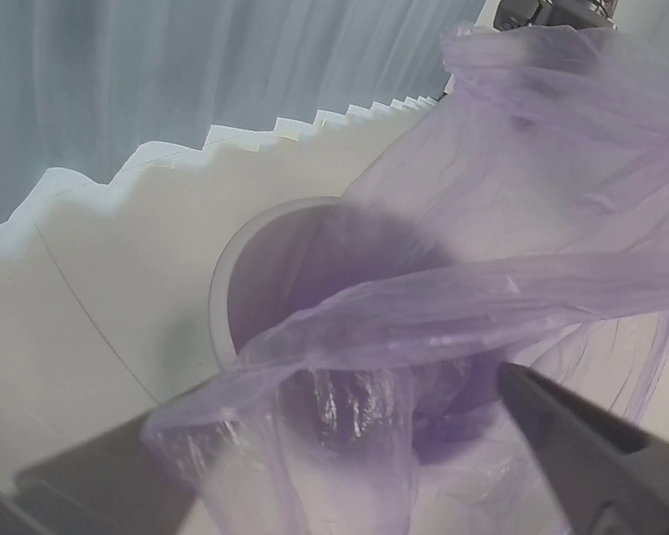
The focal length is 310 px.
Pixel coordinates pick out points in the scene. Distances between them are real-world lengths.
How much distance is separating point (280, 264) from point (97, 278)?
1.054 ft

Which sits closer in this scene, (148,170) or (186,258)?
(186,258)

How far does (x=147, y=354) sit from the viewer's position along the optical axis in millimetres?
359

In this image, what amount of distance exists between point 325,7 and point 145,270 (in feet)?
2.45

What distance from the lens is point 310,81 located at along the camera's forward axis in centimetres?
78.1

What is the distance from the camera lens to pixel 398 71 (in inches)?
44.35

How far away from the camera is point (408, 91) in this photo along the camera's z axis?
4.394 feet

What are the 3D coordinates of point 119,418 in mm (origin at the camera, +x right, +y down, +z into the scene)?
(-246, 179, 302)

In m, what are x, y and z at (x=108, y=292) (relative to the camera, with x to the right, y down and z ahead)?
(-0.320, 0.044, 0.389)

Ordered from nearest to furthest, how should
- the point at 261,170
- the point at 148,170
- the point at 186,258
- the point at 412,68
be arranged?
the point at 186,258 → the point at 148,170 → the point at 261,170 → the point at 412,68

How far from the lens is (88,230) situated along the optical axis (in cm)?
43.5

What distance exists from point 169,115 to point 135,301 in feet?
1.29

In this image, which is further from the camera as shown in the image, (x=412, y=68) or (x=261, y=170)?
(x=412, y=68)

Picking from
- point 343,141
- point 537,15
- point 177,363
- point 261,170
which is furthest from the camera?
point 343,141

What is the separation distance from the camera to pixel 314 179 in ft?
2.42

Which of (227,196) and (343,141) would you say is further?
(343,141)

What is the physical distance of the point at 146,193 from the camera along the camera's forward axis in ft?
1.75

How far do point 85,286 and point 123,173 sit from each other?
28.1cm

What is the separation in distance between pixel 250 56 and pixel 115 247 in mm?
505

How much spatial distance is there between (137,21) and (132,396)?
549 millimetres

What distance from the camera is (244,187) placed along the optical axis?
0.63 metres

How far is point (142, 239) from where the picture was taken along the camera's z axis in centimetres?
46.6

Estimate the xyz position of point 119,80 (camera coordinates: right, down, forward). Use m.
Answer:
(-0.358, -0.284, 0.384)
